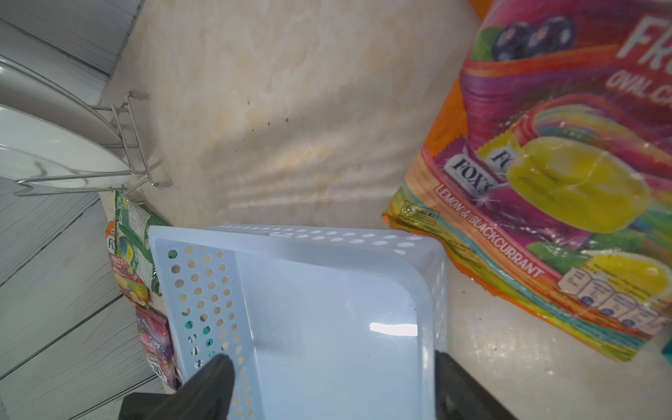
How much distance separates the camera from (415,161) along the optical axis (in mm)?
135

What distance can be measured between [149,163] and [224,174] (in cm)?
19.9

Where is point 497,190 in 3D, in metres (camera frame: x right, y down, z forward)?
(0.079, -0.015, 0.112)

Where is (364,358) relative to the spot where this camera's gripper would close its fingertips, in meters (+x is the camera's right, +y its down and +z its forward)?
(0.029, 0.061, 0.113)

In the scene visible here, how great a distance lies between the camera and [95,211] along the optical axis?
582 mm

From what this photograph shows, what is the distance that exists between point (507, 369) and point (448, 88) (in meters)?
0.17

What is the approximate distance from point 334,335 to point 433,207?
15.0 cm

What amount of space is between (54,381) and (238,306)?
1.902 feet

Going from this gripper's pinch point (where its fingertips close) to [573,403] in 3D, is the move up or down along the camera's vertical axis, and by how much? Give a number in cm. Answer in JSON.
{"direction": "down", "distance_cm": 4.6}

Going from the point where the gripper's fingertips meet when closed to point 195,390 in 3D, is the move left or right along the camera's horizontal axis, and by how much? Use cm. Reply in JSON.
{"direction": "left", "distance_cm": 4.2}

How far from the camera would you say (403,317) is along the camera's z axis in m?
0.18

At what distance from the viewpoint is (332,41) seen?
167mm

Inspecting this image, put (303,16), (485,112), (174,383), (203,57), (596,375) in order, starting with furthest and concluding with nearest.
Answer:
(174,383) > (203,57) > (303,16) > (596,375) > (485,112)

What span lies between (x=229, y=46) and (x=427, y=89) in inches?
7.58

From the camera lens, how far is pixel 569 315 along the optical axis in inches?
4.29

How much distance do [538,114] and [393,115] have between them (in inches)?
3.07

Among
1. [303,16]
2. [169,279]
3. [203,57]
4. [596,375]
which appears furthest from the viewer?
[203,57]

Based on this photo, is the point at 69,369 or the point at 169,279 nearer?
the point at 169,279

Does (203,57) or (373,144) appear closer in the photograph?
(373,144)

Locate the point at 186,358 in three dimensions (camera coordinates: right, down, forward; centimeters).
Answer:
(-14.9, 12.9, 24.2)

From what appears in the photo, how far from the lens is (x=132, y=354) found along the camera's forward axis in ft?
1.96

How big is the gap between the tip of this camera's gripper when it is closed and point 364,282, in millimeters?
98

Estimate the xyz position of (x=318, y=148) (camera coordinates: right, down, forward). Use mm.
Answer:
(-10, -57, 192)

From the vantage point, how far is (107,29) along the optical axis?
31.4 cm

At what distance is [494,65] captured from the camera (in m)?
0.10

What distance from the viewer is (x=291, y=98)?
197 millimetres

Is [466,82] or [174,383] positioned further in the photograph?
[174,383]
